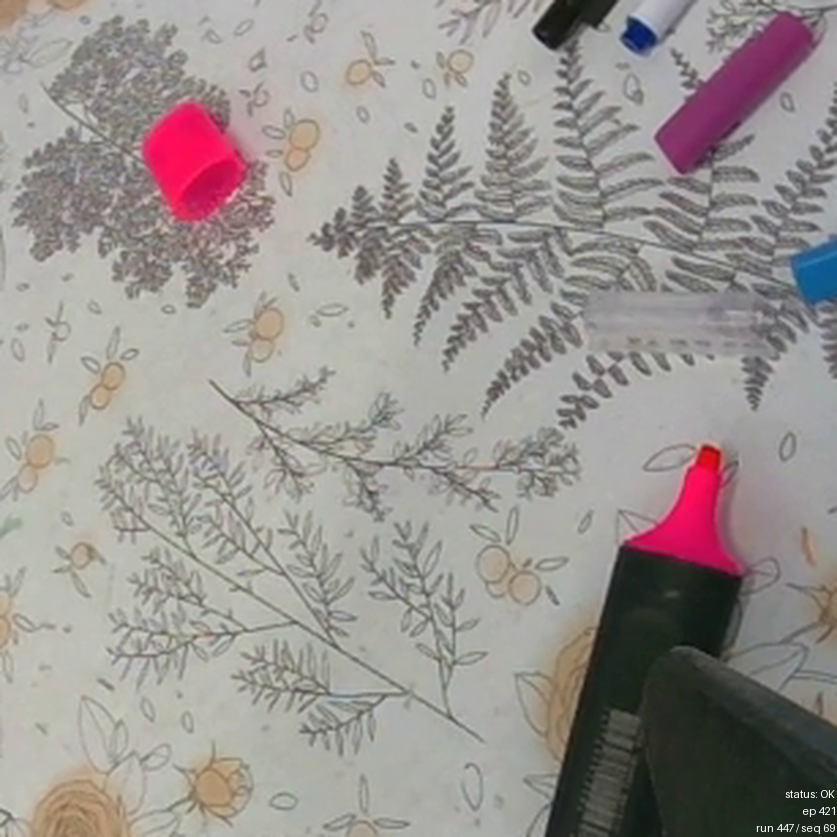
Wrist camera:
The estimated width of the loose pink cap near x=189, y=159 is 4 cm.
